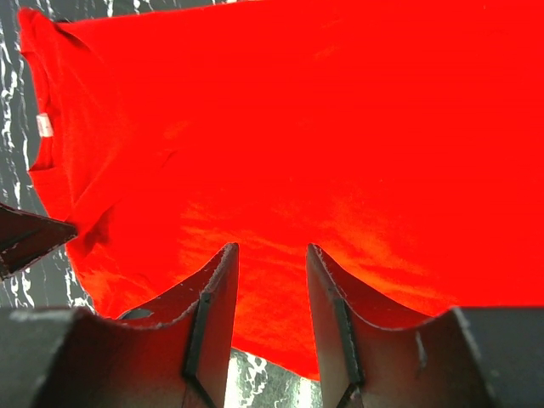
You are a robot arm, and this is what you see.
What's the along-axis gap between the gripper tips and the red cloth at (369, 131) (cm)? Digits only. 12.1
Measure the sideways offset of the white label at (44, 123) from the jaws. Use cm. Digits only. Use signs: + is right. -28.4
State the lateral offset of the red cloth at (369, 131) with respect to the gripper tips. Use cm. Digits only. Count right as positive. +7.2
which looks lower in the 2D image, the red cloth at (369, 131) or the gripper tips the gripper tips
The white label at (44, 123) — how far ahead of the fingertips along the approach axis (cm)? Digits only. 26.3
